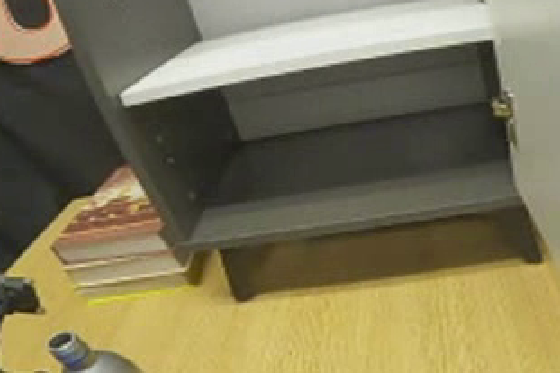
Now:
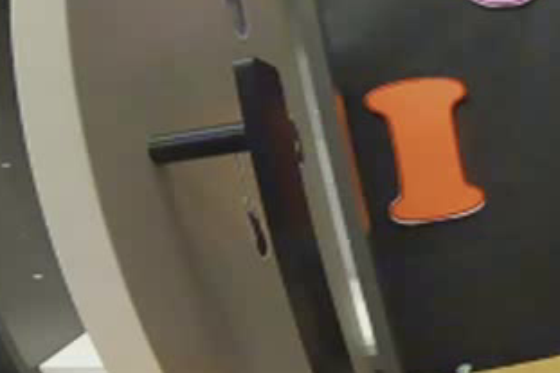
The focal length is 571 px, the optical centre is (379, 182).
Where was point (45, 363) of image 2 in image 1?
[133, 88]
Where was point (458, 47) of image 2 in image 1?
out of view
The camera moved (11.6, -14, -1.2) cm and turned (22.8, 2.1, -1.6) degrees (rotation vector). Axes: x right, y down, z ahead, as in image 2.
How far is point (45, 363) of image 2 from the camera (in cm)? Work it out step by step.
In image 1: (133, 88)
Lens distortion: too large to triangulate
Depth by eye ≈ 61.5 cm
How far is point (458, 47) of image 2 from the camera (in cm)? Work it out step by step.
In image 1: out of view, so can't triangulate
Depth by eye ≈ 110.5 cm
